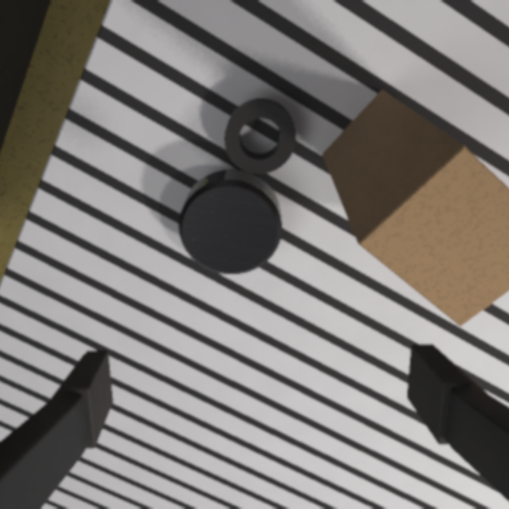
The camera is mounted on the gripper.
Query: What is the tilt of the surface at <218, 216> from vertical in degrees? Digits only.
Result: 90
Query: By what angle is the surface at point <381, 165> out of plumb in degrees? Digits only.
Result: 0
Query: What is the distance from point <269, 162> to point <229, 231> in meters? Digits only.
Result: 0.063
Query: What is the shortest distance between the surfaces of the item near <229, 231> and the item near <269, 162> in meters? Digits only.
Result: 0.004
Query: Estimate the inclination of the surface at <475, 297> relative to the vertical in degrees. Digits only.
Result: 90
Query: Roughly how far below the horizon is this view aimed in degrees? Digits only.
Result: 63
